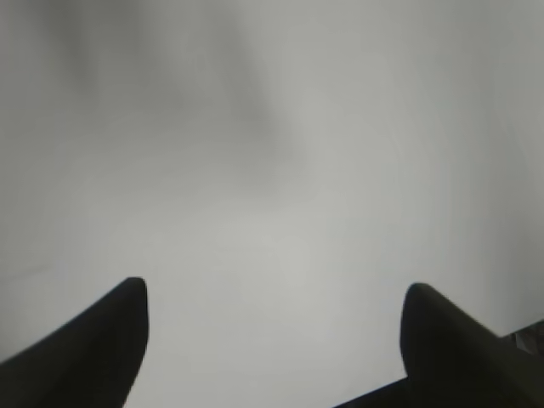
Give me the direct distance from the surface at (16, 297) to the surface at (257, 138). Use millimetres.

152

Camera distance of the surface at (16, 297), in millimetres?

222

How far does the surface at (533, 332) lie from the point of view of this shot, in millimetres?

278

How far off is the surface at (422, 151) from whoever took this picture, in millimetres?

247

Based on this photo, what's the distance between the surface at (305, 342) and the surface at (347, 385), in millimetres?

40

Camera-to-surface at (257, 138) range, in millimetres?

231

